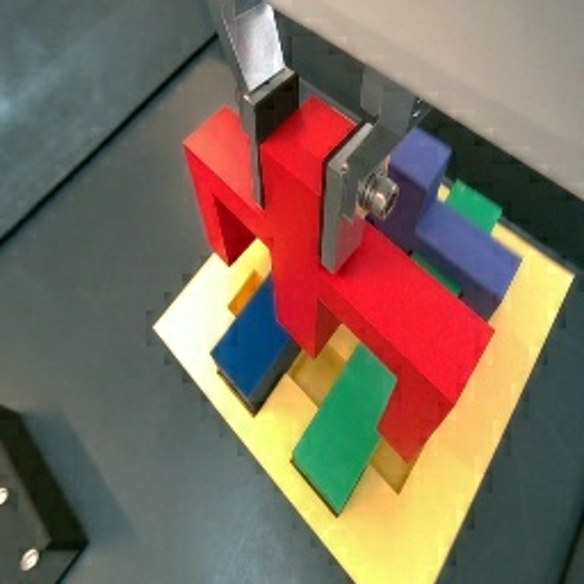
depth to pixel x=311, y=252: 15.1cm.
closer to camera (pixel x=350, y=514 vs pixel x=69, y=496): Pixel x=350, y=514.
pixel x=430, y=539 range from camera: 21.3cm.
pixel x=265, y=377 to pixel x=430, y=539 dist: 12.4cm.
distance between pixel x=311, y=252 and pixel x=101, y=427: 25.5cm.
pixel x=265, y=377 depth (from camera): 23.3cm.
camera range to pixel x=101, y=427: 30.9cm.
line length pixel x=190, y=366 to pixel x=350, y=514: 13.5cm.
